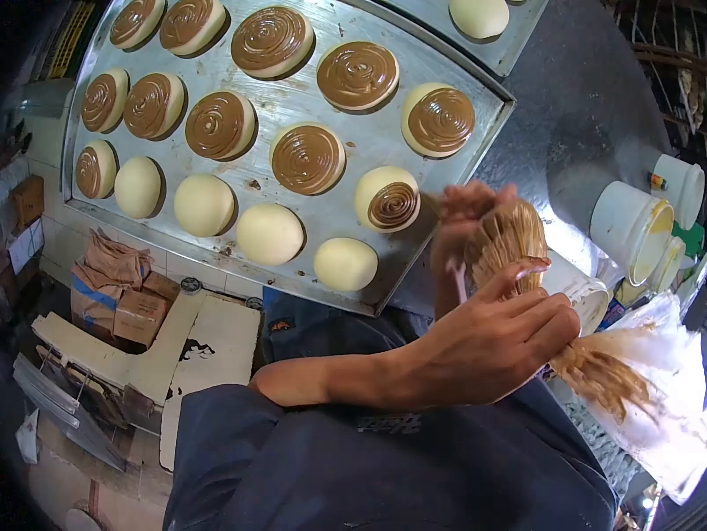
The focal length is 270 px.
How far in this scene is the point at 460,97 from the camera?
0.285m

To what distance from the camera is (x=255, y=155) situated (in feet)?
1.129

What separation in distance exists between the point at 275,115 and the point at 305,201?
0.446 ft

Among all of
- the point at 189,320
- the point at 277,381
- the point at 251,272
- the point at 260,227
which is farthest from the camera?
the point at 189,320

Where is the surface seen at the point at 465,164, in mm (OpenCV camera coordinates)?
(170, -159, 375)

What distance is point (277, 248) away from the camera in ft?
1.247

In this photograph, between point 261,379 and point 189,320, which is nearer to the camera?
point 261,379

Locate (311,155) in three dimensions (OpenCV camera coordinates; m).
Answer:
(-0.053, -0.134, 0.310)

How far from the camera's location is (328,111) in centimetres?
32.3

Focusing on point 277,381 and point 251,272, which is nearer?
point 277,381

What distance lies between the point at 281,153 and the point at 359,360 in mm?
251

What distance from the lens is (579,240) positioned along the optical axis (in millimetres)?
484

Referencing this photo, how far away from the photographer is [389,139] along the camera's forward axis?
1.147 feet

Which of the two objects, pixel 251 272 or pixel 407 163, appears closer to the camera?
pixel 407 163

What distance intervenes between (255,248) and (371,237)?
18.3 cm

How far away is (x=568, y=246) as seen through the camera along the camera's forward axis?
492 mm

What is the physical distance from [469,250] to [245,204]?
31.7cm

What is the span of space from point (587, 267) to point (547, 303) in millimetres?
637

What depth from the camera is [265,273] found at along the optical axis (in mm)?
441

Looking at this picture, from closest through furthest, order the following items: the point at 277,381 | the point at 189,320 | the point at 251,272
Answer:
the point at 277,381, the point at 251,272, the point at 189,320

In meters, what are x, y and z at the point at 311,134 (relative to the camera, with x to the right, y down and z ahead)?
(-0.054, -0.159, 0.302)

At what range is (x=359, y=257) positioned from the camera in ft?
1.287

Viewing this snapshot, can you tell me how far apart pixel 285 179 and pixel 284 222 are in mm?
65
